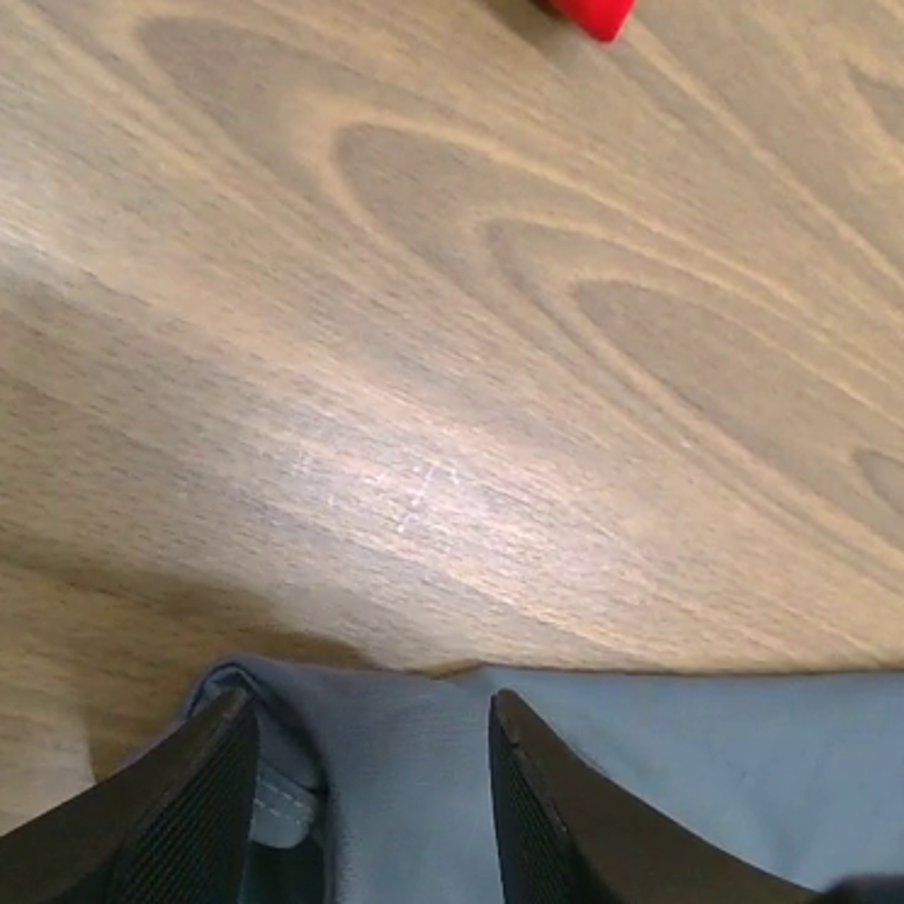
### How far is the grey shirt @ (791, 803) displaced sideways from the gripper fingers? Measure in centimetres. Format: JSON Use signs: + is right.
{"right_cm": 10.6}

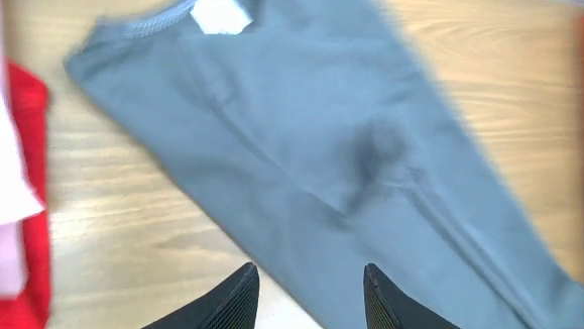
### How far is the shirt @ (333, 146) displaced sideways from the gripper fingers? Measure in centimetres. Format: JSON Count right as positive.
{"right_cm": 1.3}

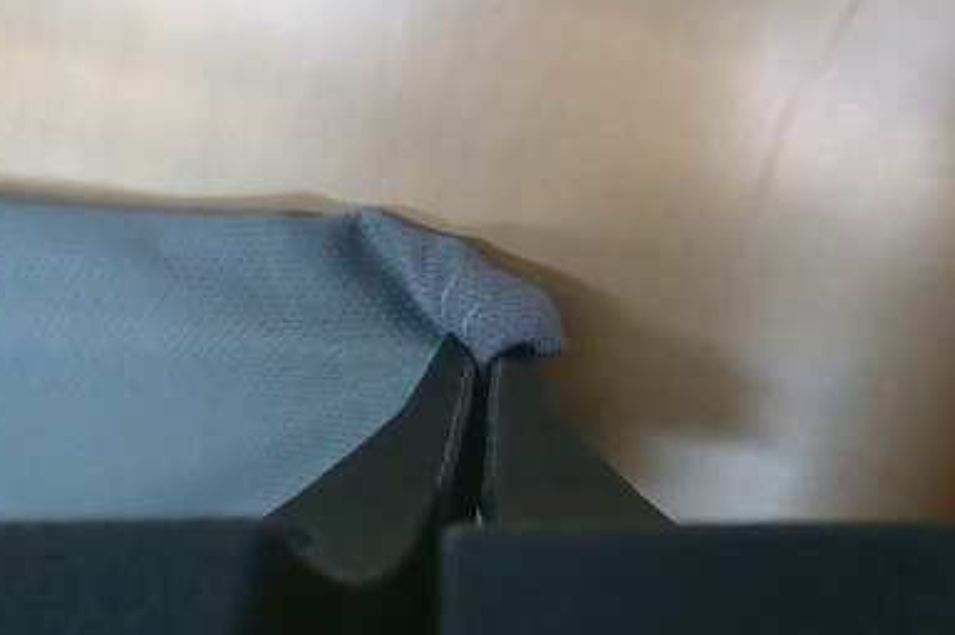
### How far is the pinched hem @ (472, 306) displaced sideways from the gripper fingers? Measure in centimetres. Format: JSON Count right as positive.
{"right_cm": -0.2}

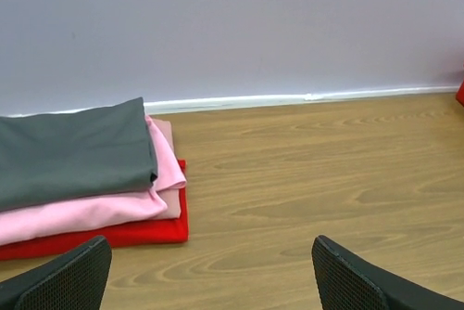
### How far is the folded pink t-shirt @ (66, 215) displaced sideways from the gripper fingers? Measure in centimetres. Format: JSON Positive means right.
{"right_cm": -17.2}

